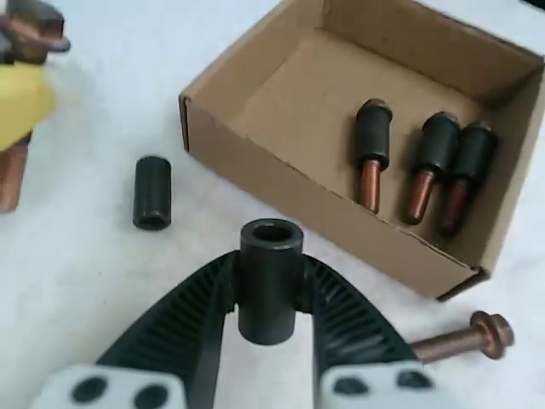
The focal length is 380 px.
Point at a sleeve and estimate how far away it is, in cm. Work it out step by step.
Pixel: (271, 294)
Opposite edges: (269, 345), (272, 219)
Size in the image = √((272 - 269)² + (345 - 219)²) = 126 px
Real size ≈ 4.1 cm
Distance from the camera = focal length · real size / size in the image = 380 · 4.1 / 126 = 12.4 cm
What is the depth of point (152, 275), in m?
0.181
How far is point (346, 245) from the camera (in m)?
0.193
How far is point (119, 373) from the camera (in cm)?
7.5
